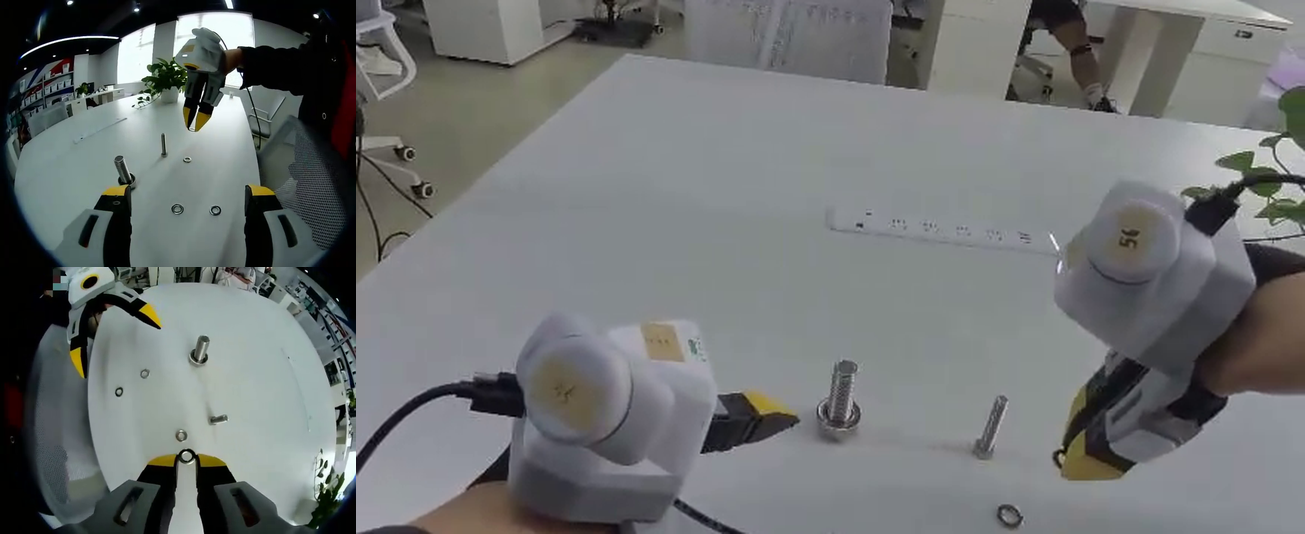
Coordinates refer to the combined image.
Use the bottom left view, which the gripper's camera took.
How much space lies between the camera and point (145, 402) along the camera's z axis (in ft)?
0.67

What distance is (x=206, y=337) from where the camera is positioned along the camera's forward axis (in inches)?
6.36

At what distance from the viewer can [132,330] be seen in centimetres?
23.9

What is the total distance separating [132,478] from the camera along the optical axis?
17.2cm

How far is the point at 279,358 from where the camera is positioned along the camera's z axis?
246 millimetres

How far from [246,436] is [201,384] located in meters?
0.13

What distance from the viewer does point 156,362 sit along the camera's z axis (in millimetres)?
220

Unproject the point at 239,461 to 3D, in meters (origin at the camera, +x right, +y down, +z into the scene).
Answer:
(0.109, 0.113, 0.186)

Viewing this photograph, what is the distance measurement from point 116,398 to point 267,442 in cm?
32.3

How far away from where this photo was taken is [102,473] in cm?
17.0

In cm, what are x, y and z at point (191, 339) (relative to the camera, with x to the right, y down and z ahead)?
(2.1, -14.1, 23.6)

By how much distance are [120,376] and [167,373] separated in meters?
0.10

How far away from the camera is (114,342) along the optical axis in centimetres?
23.1

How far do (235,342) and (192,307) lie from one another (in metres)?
0.17

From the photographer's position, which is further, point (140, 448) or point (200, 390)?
point (200, 390)

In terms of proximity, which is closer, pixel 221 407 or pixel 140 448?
pixel 140 448

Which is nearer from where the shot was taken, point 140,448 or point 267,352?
point 140,448

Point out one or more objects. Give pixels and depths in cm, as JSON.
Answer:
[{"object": "washer", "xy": [187, 450], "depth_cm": 12.3}]
